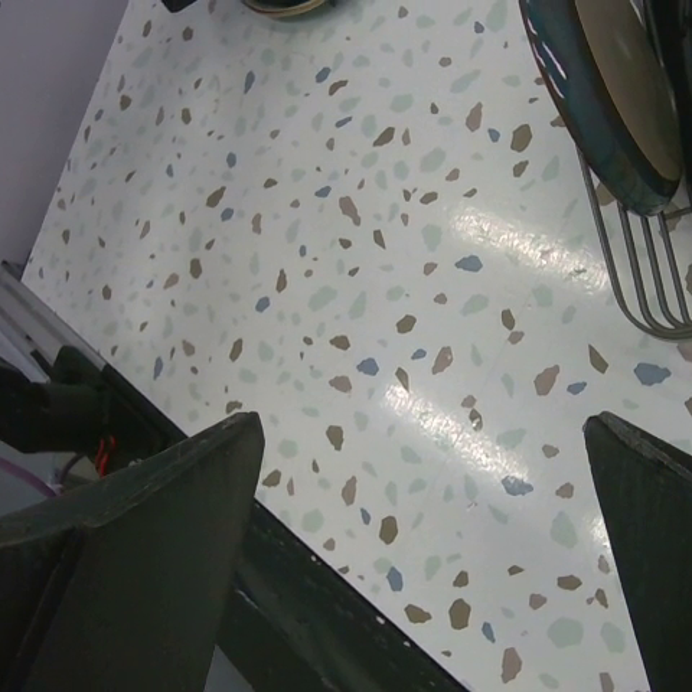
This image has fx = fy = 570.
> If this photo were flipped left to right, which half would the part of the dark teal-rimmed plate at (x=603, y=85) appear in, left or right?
Left.
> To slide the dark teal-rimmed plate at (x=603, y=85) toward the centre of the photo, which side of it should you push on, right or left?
Right.
